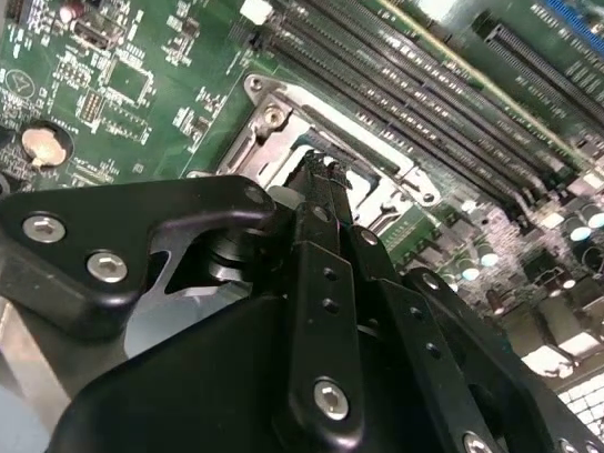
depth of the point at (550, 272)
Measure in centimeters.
21.8 centimeters

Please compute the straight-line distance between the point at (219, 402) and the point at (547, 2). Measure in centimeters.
16.2 centimeters

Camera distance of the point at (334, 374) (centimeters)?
6.9 centimeters

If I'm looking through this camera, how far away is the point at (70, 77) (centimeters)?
17.8 centimeters

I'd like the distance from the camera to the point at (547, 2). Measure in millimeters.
147 millimeters

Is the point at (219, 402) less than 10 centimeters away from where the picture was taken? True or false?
true

